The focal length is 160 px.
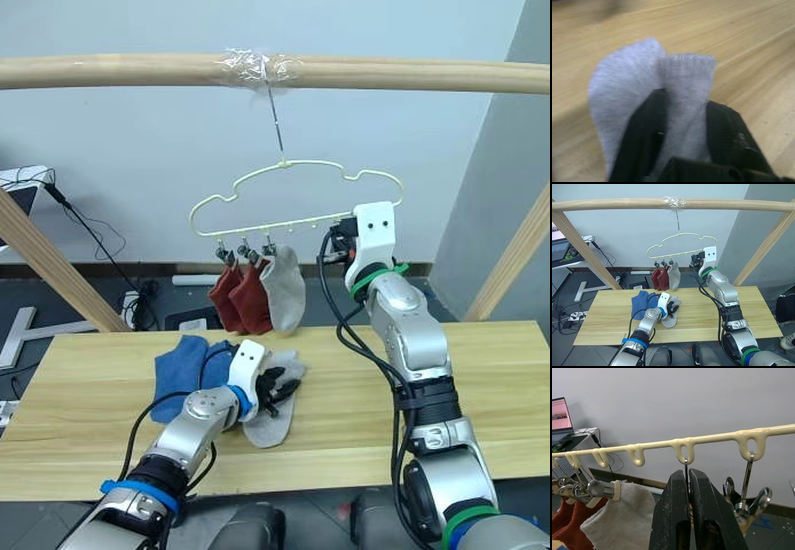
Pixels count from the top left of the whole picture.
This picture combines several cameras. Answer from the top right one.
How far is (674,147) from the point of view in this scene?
3.38 inches

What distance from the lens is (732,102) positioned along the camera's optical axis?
151 millimetres

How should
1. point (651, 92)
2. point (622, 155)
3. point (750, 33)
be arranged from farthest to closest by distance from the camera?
1. point (750, 33)
2. point (651, 92)
3. point (622, 155)

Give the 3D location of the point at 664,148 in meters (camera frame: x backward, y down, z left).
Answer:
(-0.082, 0.030, 0.005)

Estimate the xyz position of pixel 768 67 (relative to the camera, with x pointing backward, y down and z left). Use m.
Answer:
(-0.181, -0.026, -0.109)

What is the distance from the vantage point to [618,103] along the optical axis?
10.1 centimetres

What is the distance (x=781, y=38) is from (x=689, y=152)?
0.718 feet

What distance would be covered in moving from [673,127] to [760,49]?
0.171 metres

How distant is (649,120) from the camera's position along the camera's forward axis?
71 mm

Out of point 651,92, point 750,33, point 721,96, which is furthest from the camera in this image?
point 750,33

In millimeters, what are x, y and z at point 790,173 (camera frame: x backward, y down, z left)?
(-123, 65, -92)

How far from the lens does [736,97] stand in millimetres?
155

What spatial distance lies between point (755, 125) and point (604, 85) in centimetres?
12.7

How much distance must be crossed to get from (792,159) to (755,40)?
14.7 centimetres

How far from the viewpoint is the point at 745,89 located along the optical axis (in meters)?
0.161

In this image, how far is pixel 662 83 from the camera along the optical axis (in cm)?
10.3

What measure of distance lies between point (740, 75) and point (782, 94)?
0.046 m

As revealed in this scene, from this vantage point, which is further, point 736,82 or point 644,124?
point 736,82

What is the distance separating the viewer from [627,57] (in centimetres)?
11.5

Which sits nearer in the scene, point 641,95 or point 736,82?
point 641,95

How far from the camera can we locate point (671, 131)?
3.44 inches

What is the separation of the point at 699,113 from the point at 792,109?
117mm
